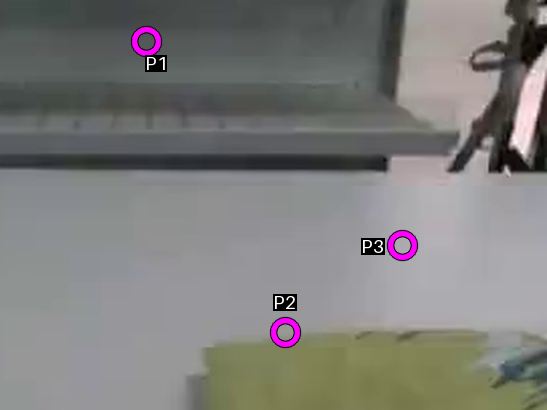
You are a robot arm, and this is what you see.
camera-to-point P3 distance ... 0.459 m
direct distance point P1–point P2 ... 1.096 m
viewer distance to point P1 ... 1.325 m
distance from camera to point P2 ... 0.332 m
